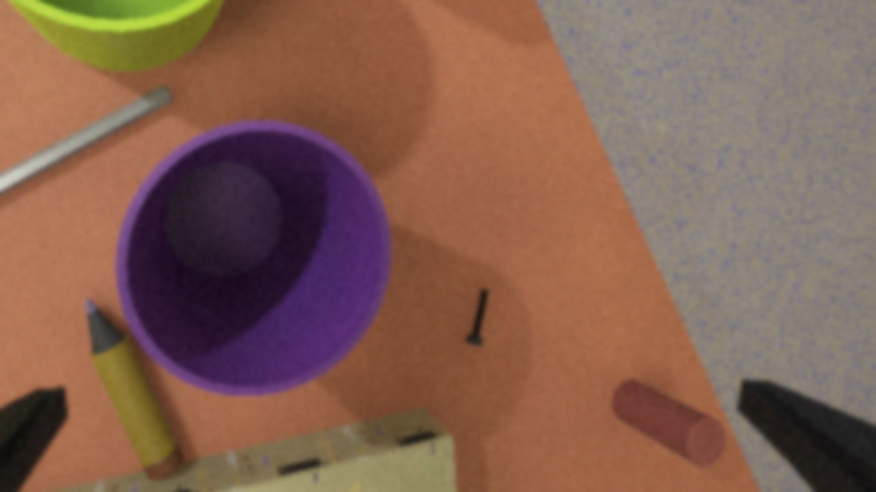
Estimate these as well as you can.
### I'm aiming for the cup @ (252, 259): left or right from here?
Looks like left.

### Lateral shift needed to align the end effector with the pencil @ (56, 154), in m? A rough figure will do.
0.14 m left, more or less.

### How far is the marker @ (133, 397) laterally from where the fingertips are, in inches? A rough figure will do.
Roughly 4 in left.

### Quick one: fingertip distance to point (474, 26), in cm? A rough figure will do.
28 cm, roughly.

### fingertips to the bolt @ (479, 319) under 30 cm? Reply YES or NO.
YES

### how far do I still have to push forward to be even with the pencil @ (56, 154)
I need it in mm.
180 mm or so.

